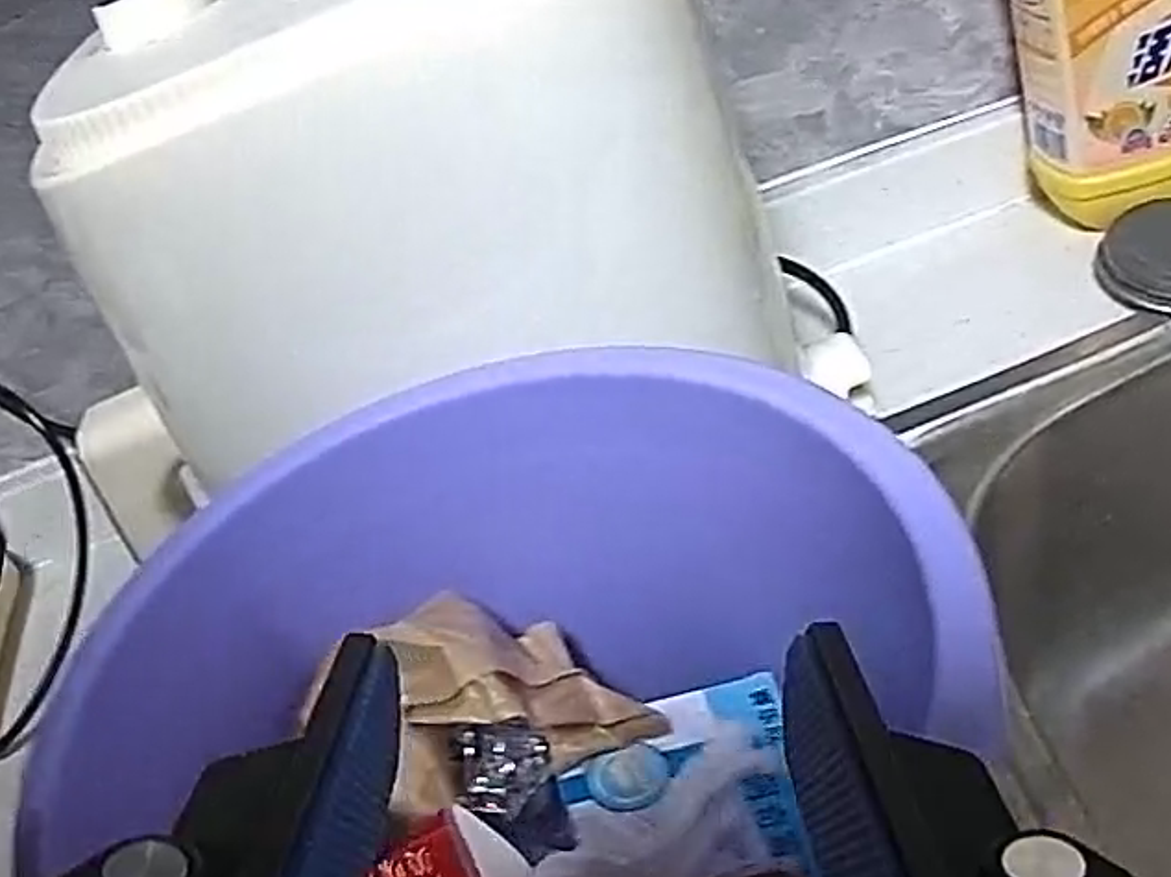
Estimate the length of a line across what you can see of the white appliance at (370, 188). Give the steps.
True size ≈ 18.2 cm
Opposite edges: (82, 275), (719, 85)
Size in pixels = √((719 - 82)² + (275 - 85)²) = 665 px
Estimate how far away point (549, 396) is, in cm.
27.2
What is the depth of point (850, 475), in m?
0.220
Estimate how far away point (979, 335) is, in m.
0.490
